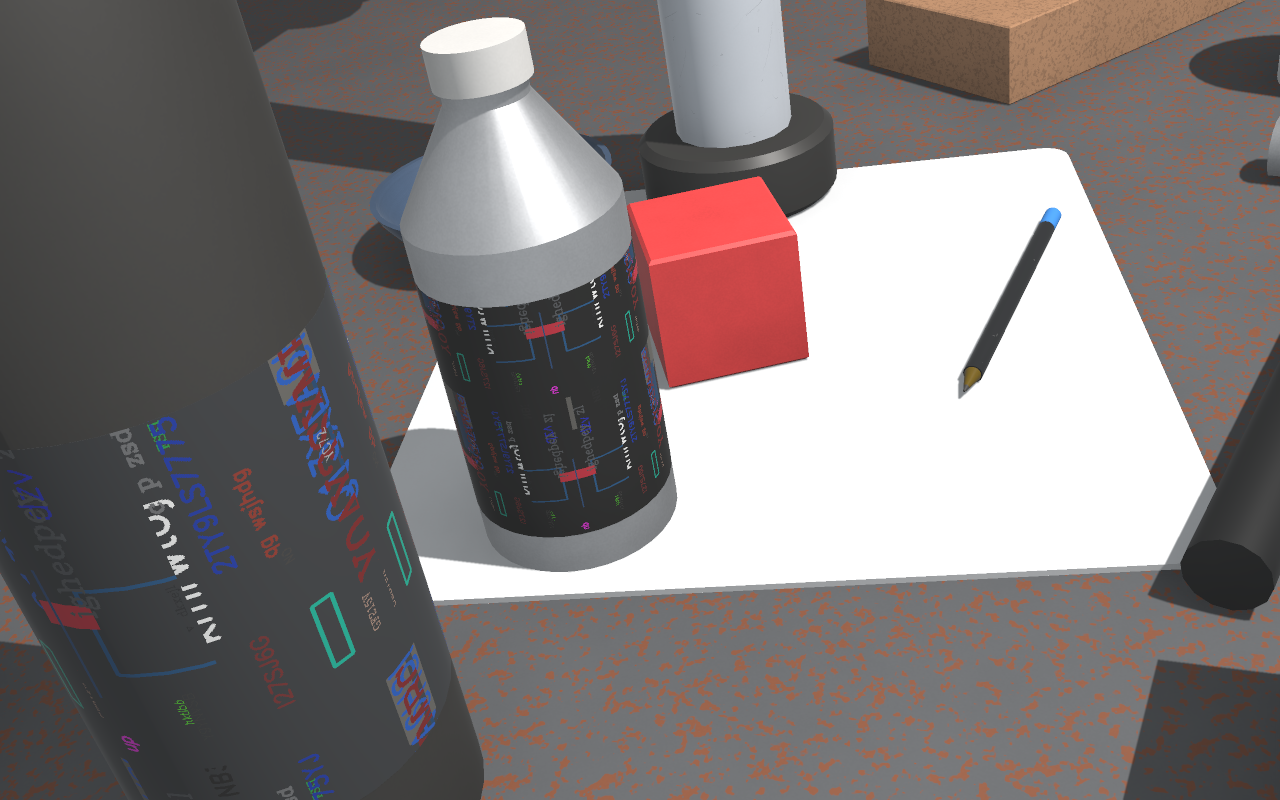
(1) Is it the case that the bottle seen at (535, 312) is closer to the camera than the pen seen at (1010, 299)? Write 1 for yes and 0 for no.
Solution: 1
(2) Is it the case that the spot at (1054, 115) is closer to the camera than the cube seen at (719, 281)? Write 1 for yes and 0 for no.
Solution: 0
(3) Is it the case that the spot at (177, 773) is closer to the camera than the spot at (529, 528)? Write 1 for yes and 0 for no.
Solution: 1
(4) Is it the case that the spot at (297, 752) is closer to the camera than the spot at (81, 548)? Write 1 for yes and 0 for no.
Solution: 0
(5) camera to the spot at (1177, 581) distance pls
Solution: 37.9cm.
